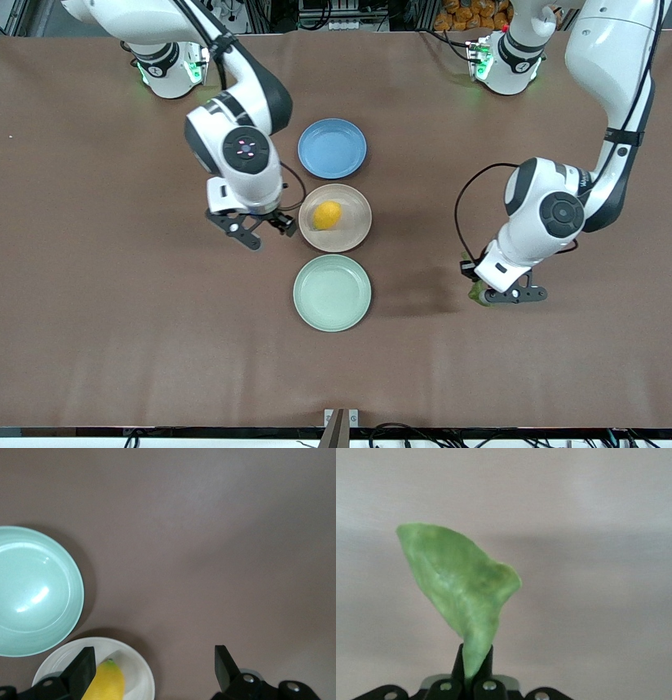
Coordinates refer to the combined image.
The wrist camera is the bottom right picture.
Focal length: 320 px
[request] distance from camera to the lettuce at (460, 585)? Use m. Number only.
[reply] 0.132
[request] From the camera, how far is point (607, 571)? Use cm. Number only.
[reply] 27.9
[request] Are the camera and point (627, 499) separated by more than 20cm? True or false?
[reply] True.
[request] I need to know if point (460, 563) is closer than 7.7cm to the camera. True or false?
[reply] False.
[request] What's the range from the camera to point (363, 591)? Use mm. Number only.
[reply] 262
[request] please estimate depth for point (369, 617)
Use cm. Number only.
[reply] 26.5
